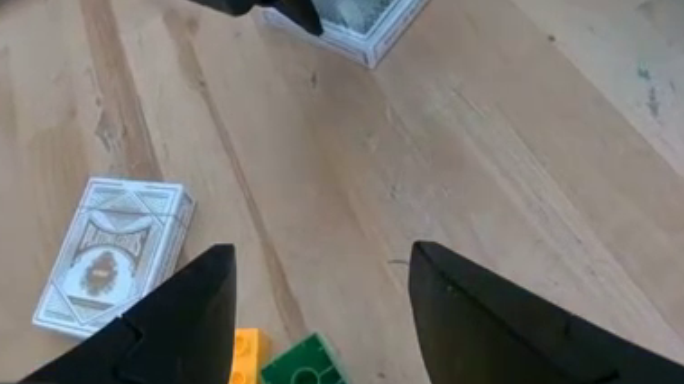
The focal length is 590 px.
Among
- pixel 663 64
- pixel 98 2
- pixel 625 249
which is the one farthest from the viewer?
pixel 98 2

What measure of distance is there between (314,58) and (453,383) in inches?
11.74

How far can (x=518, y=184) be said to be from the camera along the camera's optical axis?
30.0 cm

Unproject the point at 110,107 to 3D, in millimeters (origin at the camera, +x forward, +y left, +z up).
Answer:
(381, 159, 58)

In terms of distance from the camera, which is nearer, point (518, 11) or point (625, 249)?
point (625, 249)

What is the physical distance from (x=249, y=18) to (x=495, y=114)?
178mm

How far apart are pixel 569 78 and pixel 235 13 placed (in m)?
0.180

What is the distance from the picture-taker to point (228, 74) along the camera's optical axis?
0.372m

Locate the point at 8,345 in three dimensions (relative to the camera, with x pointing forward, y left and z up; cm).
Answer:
(31.1, 18.9, -8.8)

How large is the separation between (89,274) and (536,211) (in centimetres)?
23.1

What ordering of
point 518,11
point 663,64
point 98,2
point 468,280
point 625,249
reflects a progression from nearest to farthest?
point 468,280 → point 625,249 → point 663,64 → point 518,11 → point 98,2

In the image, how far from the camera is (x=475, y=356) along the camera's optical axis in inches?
3.23

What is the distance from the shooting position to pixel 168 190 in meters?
0.317

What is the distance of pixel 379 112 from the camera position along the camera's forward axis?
33.6 cm

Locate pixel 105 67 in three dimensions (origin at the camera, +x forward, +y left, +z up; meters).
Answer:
(0.400, 0.171, 0.090)

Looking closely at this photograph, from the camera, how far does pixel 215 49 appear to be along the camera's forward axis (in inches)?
15.20

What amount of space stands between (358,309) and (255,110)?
5.52 inches

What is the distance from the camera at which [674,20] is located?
1.069 ft

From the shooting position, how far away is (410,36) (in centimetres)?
35.7

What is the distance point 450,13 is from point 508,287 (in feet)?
0.988

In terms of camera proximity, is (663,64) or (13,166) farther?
(13,166)

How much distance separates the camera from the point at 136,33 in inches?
16.16

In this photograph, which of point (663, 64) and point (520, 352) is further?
point (663, 64)
